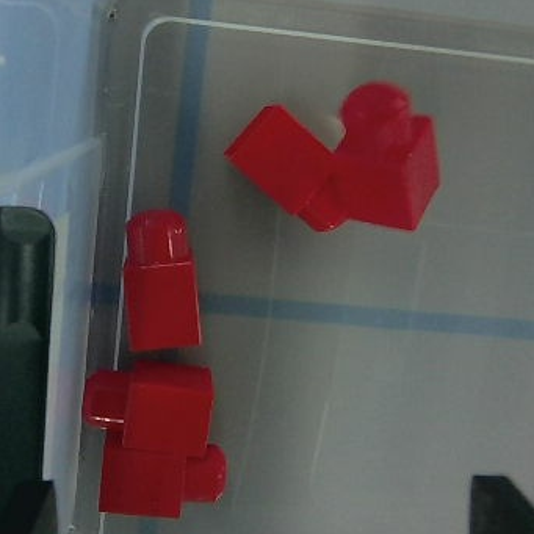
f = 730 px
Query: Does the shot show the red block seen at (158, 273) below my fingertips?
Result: no
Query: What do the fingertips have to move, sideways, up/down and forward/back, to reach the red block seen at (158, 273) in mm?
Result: 32 mm left, 25 mm up, 153 mm forward
